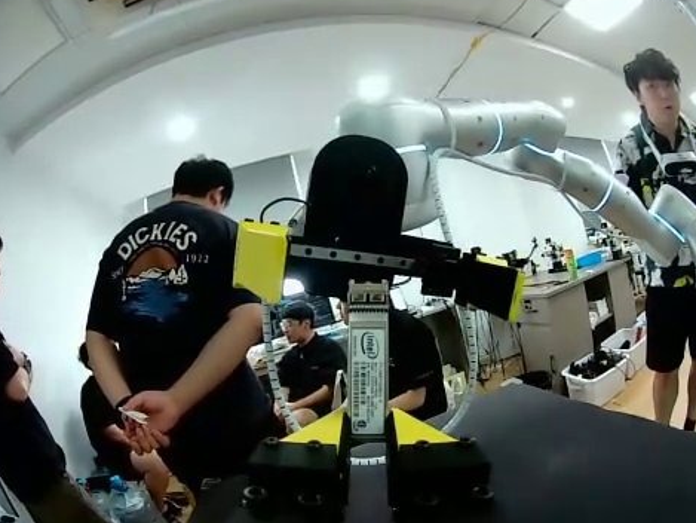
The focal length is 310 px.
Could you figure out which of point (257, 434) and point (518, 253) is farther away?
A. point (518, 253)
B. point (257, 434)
A
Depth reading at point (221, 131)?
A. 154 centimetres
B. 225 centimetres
B
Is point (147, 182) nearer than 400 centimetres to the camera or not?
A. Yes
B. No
A
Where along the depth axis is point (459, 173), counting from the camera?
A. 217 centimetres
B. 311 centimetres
B
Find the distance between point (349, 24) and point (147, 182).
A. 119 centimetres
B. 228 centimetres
B
